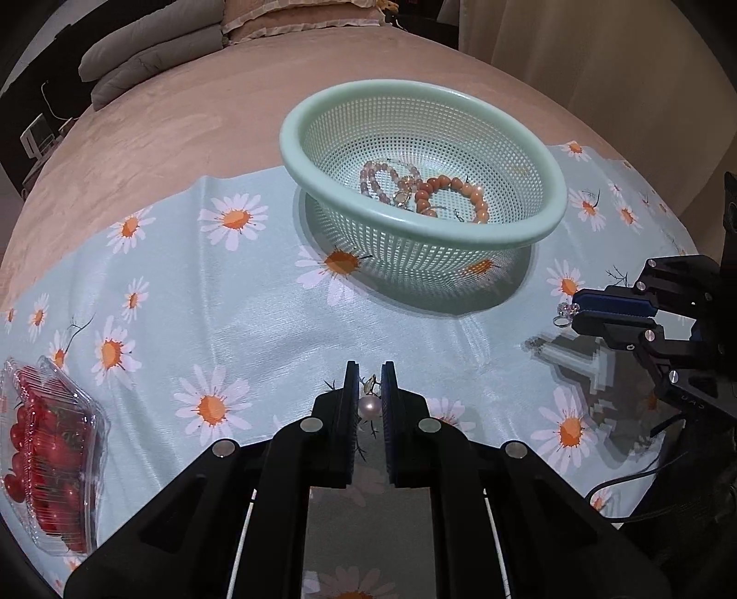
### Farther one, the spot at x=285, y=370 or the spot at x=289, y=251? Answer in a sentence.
Comparing the spot at x=285, y=370 with the spot at x=289, y=251, the object at greater depth is the spot at x=289, y=251.

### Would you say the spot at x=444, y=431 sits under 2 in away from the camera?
No.

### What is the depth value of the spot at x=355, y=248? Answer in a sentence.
The spot at x=355, y=248 lies at roughly 8.0 in from the camera.

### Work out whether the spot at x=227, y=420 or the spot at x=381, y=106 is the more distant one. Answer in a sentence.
Of the two, the spot at x=227, y=420 and the spot at x=381, y=106, the farther is the spot at x=381, y=106.

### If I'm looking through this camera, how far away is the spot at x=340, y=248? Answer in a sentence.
The picture puts the spot at x=340, y=248 at a depth of 7.9 in.

